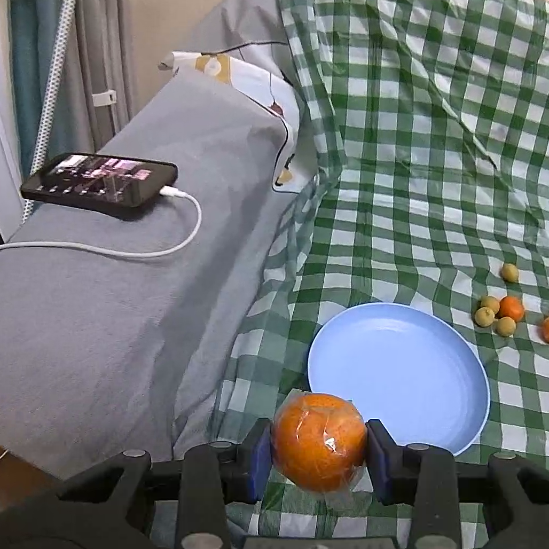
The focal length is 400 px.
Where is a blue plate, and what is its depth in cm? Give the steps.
Pixel: (405, 367)
Edges: (325, 324), (485, 422)
Apparent size = √((485 - 325)² + (422 - 324)²) = 188 px
Actual size ≈ 19.8 cm
Depth = focal length · actual size / apparent size = 400 · 19.8 / 188 = 42.1 cm
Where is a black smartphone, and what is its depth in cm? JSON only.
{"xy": [117, 186], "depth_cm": 29.9}
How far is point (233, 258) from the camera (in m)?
0.481
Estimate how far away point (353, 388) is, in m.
0.402
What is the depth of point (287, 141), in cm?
54.6
